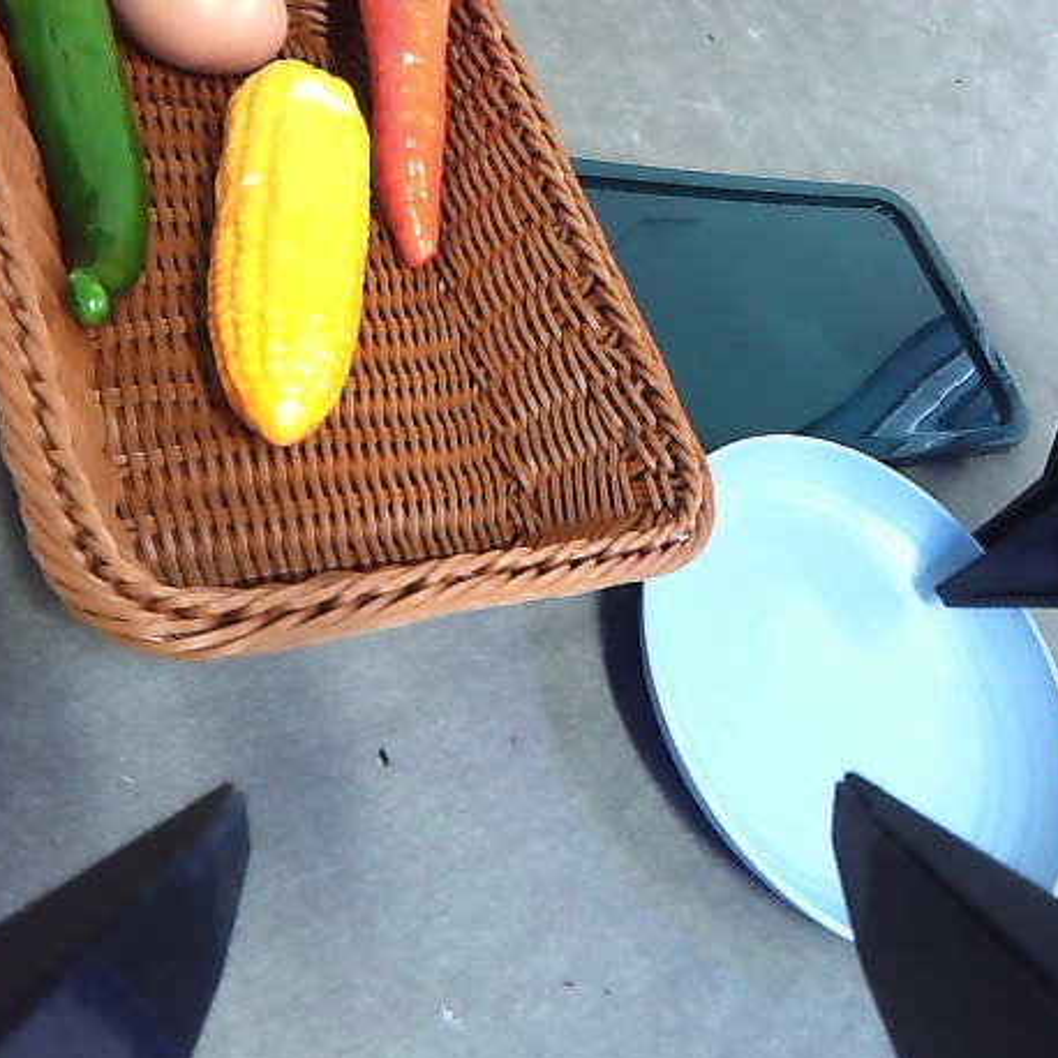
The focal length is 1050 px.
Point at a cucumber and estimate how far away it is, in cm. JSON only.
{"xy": [84, 144], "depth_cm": 31.4}
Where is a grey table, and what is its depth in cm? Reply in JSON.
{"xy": [68, 765], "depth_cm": 27.1}
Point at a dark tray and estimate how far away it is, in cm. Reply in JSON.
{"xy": [781, 303], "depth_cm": 50.4}
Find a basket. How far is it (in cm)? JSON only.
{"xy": [574, 442], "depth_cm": 35.3}
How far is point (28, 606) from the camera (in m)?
0.285
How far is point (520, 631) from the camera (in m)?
0.354
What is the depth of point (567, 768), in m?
0.339
